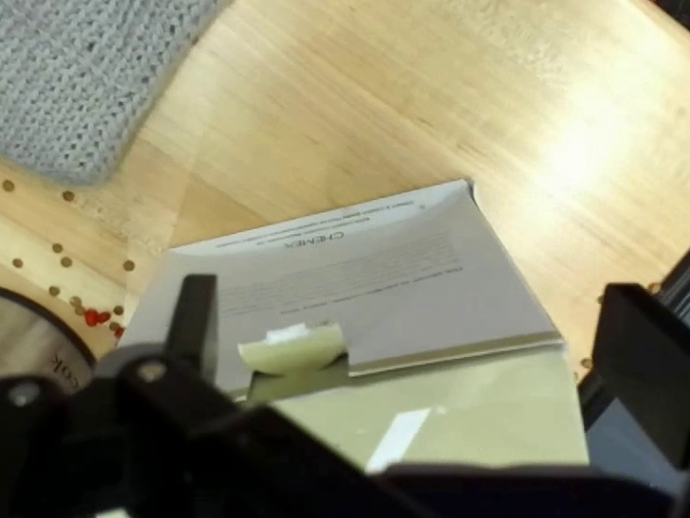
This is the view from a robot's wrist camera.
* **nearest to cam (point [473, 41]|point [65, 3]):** point [65, 3]
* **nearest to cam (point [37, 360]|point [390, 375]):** point [390, 375]
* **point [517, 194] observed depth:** 0.350 m
